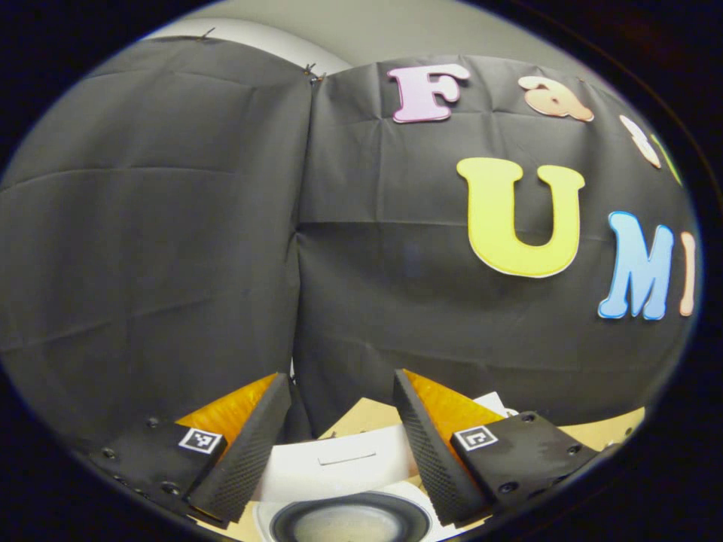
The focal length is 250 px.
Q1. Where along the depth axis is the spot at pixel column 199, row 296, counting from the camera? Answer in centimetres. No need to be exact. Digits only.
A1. 53

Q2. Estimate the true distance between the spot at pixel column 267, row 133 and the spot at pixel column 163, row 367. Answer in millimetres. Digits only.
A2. 871

